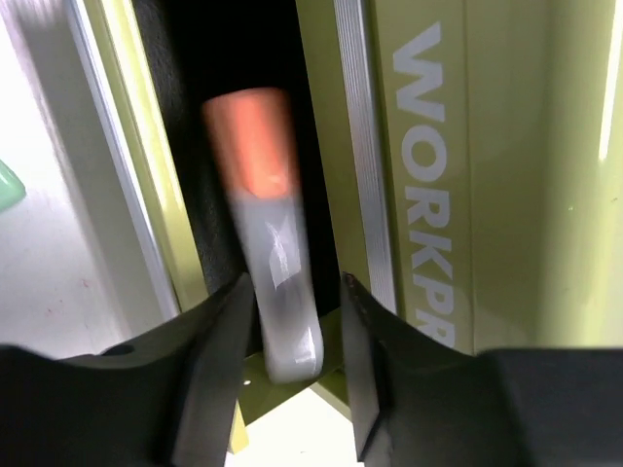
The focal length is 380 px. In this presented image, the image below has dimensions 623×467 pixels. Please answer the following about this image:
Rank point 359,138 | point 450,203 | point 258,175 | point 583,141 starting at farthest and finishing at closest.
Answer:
point 258,175, point 359,138, point 450,203, point 583,141

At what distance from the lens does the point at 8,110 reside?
176 mm

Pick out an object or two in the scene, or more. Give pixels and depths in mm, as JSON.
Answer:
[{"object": "orange marker", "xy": [268, 243], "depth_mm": 196}, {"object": "open drawer", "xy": [145, 175], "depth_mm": 145}]

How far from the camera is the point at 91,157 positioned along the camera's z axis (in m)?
0.200

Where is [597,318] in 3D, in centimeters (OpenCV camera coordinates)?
(8.4, 2.3, 11.1)

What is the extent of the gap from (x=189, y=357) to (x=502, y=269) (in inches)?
3.58

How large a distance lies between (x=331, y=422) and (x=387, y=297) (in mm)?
259

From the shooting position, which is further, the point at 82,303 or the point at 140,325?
the point at 140,325

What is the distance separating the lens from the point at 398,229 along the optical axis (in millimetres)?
141

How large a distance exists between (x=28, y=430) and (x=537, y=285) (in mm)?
115

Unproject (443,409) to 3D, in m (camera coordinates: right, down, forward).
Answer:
(0.015, 0.019, 0.043)

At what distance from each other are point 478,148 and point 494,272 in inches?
1.51

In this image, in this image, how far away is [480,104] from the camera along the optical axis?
0.328ft

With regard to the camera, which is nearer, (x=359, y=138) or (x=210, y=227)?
(x=359, y=138)

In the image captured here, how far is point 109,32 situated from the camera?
0.417ft

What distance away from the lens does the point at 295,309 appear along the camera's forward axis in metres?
0.211

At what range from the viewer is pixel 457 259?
0.124 m

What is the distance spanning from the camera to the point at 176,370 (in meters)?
0.065
